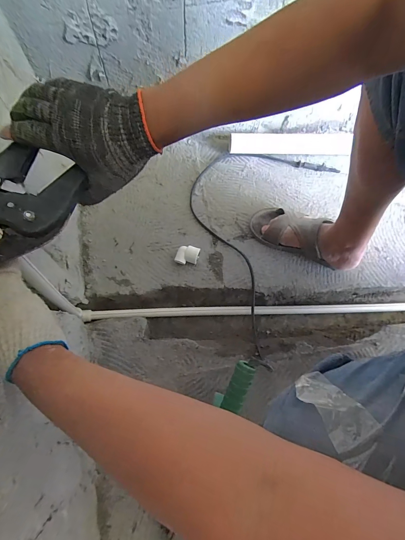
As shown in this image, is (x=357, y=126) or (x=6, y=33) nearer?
(x=357, y=126)

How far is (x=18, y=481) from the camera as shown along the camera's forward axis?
1.070ft

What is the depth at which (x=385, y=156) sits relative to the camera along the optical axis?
1.392ft

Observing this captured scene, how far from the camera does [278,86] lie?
0.271m

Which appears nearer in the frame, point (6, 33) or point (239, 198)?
point (6, 33)

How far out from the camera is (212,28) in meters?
0.532

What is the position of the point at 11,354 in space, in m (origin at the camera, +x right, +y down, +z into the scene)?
(-0.162, 0.072, 0.242)

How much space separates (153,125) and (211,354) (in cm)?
47.0

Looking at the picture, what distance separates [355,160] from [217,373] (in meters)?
0.481

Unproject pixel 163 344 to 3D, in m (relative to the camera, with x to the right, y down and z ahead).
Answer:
(-0.085, 0.165, 0.624)

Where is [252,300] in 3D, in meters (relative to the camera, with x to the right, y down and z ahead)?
(0.121, 0.076, 0.697)

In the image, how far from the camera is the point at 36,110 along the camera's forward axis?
0.947 ft

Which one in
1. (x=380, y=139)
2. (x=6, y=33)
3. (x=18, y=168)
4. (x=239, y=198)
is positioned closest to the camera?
(x=18, y=168)

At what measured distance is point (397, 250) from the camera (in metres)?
0.720

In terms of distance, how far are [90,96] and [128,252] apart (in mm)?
421

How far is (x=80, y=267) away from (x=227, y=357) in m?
0.383

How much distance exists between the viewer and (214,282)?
0.673m

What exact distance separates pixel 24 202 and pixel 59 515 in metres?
0.420

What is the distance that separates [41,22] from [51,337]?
534 millimetres

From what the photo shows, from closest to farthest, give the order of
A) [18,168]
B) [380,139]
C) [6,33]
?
[18,168]
[380,139]
[6,33]

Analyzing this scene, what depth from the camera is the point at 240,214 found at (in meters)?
0.736

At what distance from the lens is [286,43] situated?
245 mm
